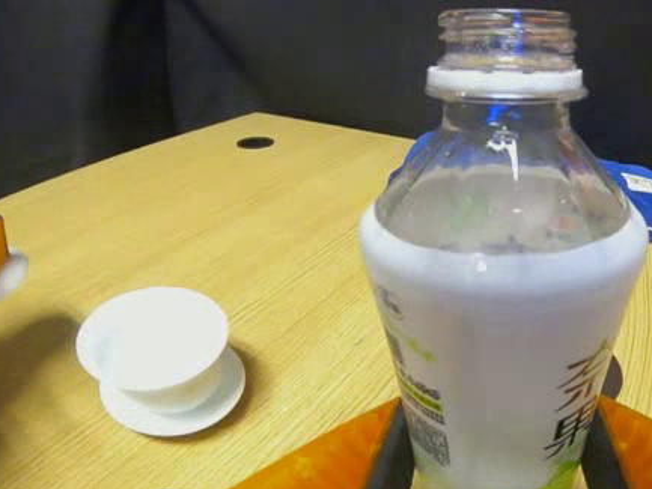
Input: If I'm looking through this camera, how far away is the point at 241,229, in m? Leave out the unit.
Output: 0.432
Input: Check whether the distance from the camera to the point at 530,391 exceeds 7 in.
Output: No
